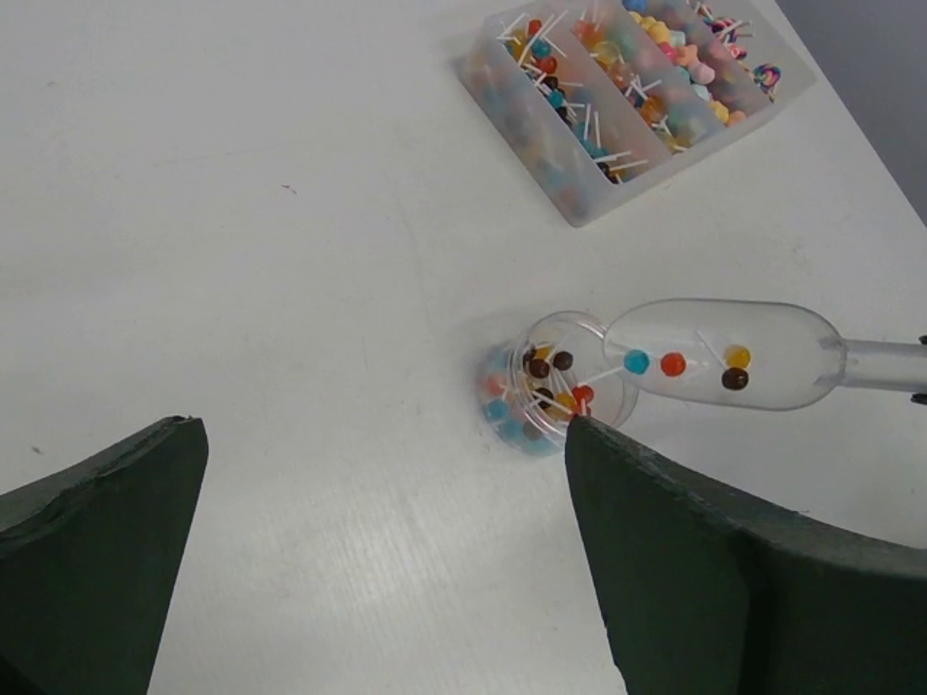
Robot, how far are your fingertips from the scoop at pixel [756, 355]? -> Roughly 26.6cm.
